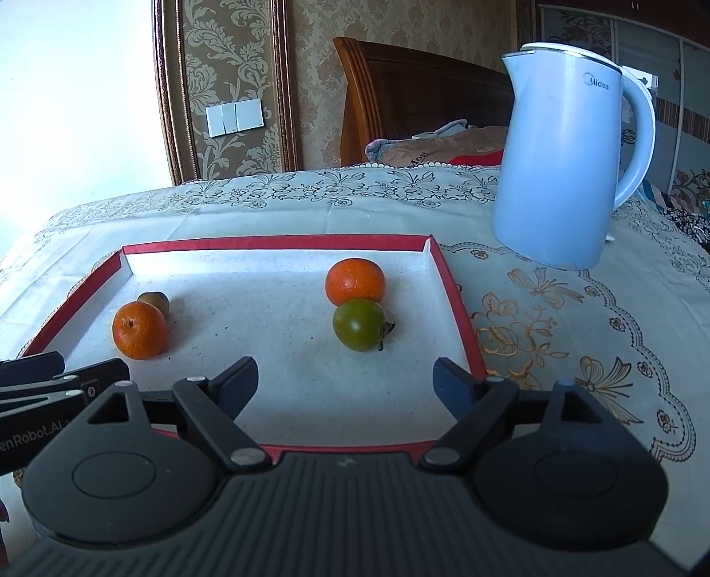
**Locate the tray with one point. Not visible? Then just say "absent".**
[462, 311]

